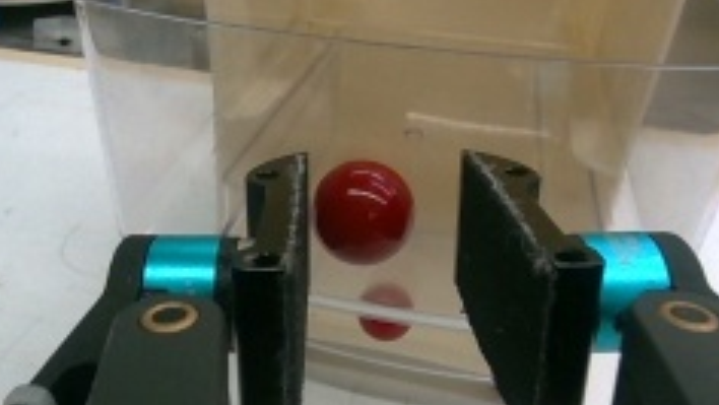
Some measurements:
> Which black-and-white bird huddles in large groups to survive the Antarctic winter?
Emperor penguin
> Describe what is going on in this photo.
A black gripper with turquoise accents has its two fingers open on either side of a shiny, round red object. Behind them is a clear, curved container or drawer front, with a fainter red reflection below the round object. A pale surface is visible at the left.
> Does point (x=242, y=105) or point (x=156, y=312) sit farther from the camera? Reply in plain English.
Point (x=242, y=105), by depth.
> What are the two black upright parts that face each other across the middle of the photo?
Gripper fingers
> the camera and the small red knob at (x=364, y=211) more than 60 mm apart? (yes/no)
yes
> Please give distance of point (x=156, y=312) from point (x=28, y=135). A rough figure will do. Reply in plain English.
The distance is about 395 mm.
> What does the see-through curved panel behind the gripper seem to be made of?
Clear plastic
